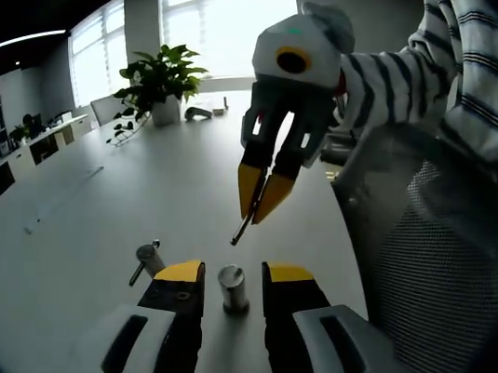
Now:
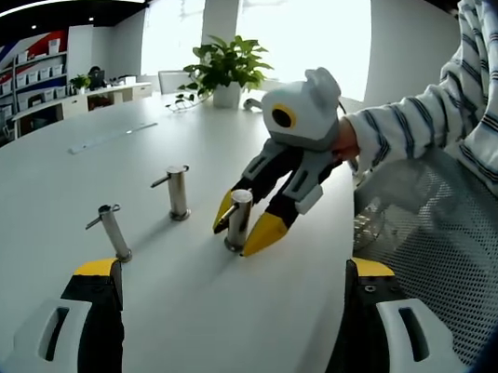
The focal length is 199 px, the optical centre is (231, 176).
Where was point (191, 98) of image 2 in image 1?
[130, 126]
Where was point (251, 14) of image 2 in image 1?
[172, 18]
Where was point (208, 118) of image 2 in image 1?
[152, 142]
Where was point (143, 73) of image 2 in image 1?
[77, 105]
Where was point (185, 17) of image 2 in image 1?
[107, 37]
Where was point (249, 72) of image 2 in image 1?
[182, 80]
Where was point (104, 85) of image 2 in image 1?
[43, 129]
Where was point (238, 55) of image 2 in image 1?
[168, 65]
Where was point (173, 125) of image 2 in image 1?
[120, 160]
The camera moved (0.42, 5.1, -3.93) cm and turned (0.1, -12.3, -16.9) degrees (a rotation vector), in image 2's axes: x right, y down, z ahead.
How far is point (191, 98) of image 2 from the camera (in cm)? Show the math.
Match in image 1: (130, 126)
Lens distortion: too large to triangulate
Depth by eye: about 71.5 cm
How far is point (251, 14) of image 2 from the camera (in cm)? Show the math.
Match in image 1: (172, 18)
Lens distortion: too large to triangulate
Depth by eye: about 203.2 cm
